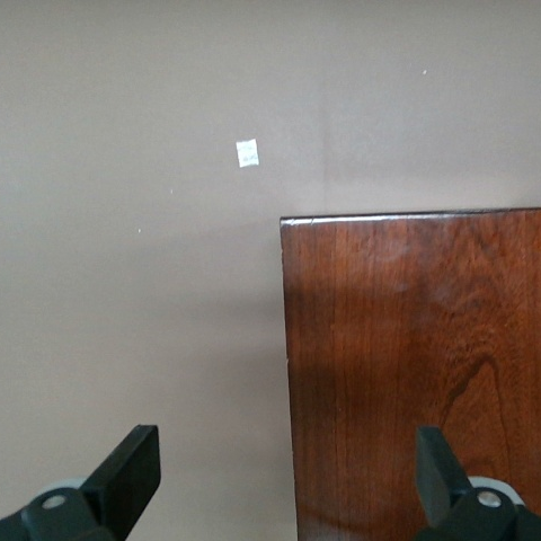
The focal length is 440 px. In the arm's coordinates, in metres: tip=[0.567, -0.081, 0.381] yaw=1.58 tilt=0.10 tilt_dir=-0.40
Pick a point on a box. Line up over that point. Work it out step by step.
Box: pixel (448, 361)
Going straight down, the gripper lands at: (311, 314)
Offset right in the picture ~ 0.107 m
Offset up in the picture ~ -0.039 m
Picture right, in the arm's axes = (cos(yaw), sin(yaw)) = (cos(1.58), sin(1.58)) = (-0.009, 1.000)
Picture up, in the arm's axes = (-sin(yaw), cos(yaw)) = (-1.000, -0.009)
Move = offset right * picture right + offset up * picture up = 0.107 * (-0.009, 1.000) + (-0.039) * (-1.000, -0.009) = (0.038, 0.107) m
Goal = tip + move = (0.567, -0.081) + (0.038, 0.107) = (0.605, 0.026) m
Distance to move = sqrt(0.038**2 + 0.107**2) = 0.114 m
Lined up before the move (within 0.02 m)? 0.114 >= 0.02, so no
